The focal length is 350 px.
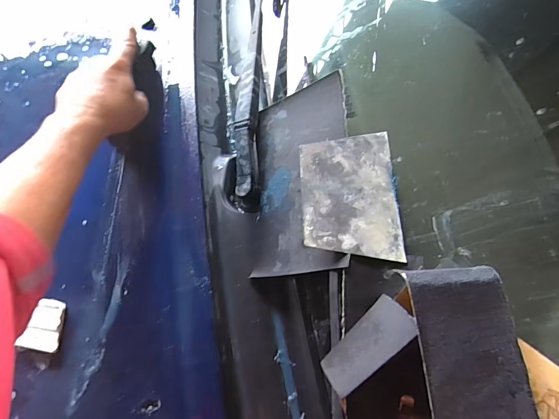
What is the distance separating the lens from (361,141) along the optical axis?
391mm

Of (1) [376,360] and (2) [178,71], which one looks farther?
(2) [178,71]

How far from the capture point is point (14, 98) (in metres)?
0.53

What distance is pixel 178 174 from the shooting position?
453 millimetres

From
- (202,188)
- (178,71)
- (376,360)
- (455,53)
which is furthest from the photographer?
(455,53)

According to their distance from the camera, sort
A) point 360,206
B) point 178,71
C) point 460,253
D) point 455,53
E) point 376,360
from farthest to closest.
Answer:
1. point 455,53
2. point 178,71
3. point 360,206
4. point 460,253
5. point 376,360

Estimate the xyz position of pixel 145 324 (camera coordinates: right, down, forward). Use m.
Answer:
(-0.145, 0.125, 0.379)

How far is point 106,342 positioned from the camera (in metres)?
0.38

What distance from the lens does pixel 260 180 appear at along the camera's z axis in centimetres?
47.3

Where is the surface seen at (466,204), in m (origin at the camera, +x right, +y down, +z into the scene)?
(0.176, -0.005, 0.331)

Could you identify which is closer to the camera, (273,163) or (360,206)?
(360,206)

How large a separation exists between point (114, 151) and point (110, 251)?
0.478ft

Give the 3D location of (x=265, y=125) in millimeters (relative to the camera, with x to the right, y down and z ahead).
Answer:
(-20, -116, 484)

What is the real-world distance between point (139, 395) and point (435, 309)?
0.974 feet

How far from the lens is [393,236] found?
34.9 centimetres

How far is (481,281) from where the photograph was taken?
11.09 inches

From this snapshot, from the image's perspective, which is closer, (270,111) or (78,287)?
(78,287)

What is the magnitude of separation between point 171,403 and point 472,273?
30.7 centimetres

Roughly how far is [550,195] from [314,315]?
250mm

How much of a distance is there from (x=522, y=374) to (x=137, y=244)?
0.39 meters

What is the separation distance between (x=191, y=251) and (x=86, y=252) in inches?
5.04

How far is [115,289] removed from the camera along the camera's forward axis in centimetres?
39.7

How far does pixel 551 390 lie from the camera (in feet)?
0.86
